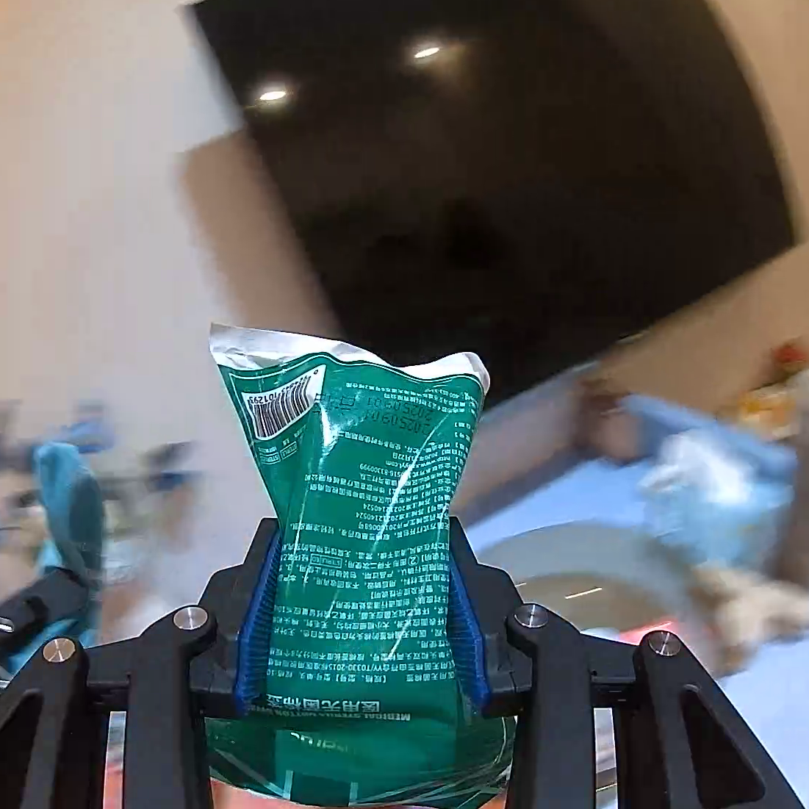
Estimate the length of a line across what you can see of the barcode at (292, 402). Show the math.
Real span ~ 2.0 cm
Edge pixels: (250, 418), (319, 393)
Span in the image = sqrt((319 - 250)**2 + (418 - 393)**2) = 73 px
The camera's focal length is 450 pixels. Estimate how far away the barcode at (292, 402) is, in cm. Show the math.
Depth = focal length * real span / span in the image = 450 * 2.0 / 73 = 12.3 cm
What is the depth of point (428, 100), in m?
0.377
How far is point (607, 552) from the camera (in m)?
0.368
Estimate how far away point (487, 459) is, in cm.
60.3
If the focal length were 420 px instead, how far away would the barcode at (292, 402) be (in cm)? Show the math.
Depth = focal length * real span / span in the image = 420 * 2.0 / 73 = 11.5 cm
